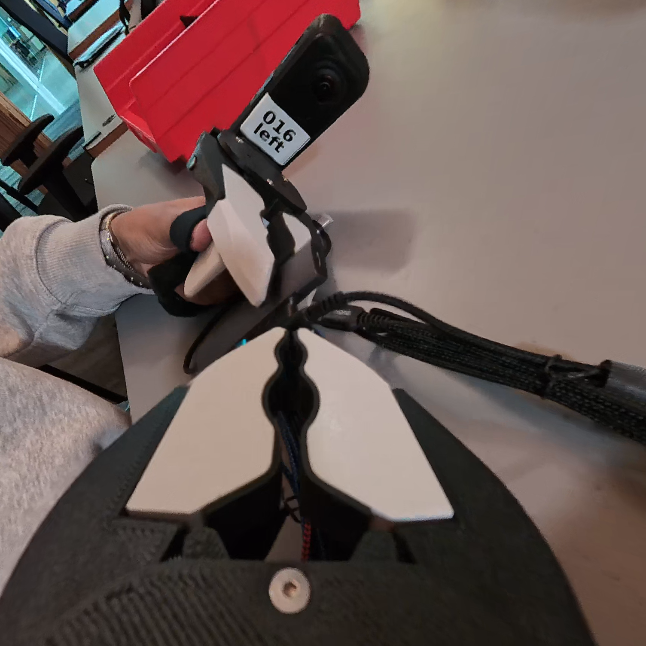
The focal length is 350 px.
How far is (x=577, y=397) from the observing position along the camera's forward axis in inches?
5.34

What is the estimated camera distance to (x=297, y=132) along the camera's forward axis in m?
0.242

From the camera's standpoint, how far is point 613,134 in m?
0.223

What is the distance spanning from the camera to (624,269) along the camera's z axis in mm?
178

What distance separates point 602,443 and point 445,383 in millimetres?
62

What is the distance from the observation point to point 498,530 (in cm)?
6.3

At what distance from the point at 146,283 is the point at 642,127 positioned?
324 mm

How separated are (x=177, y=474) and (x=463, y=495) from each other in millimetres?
58

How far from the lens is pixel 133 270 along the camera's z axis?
25.4 cm

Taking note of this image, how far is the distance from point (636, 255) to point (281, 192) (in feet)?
0.611

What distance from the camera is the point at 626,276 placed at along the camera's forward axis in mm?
176

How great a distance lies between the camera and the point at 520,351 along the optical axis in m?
0.147

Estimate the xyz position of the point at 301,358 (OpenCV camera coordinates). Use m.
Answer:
(-0.009, 0.013, 0.122)

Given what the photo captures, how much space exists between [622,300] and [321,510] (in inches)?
6.84

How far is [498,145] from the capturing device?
0.253 meters

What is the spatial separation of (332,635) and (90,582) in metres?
0.038

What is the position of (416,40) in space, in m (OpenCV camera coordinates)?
(0.087, -0.272, 0.372)

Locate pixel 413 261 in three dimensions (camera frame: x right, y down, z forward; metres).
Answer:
(0.054, -0.037, 0.226)
